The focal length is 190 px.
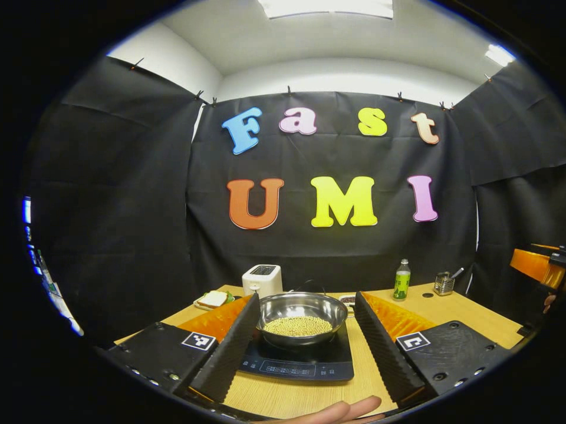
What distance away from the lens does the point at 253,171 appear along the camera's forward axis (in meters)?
0.99

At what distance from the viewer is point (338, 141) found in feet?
3.08

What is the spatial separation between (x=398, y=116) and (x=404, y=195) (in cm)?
57.4

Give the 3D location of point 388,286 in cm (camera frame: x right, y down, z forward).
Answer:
(53.1, 44.4, 79.3)

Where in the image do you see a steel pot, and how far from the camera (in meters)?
(301,315), 0.480 meters

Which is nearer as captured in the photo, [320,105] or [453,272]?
[453,272]

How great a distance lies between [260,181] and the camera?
983 millimetres

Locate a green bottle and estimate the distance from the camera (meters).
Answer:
(401, 281), 0.546 meters

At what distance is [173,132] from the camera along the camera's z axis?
2.852ft

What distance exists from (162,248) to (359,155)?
115.8cm

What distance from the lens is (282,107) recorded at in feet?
3.30

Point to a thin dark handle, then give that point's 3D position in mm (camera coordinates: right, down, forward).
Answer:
[323,290], at (185, 432, 828)

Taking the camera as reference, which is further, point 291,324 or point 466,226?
point 466,226

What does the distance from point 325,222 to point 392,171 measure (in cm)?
47.0

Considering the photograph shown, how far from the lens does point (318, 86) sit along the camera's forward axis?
1024 mm

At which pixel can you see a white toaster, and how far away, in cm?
(262,278), 61.2 cm

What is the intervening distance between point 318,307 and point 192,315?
441mm

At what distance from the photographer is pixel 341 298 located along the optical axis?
0.68m

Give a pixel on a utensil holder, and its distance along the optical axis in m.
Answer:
(443,284), 0.490 m

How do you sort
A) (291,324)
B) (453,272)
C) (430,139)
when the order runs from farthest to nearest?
(430,139) > (453,272) > (291,324)

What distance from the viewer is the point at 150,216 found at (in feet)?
2.49

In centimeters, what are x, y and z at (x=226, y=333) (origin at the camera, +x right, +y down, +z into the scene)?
(-3.4, 7.4, 8.0)

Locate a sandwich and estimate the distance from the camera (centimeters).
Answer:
[213,299], 61.0 centimeters
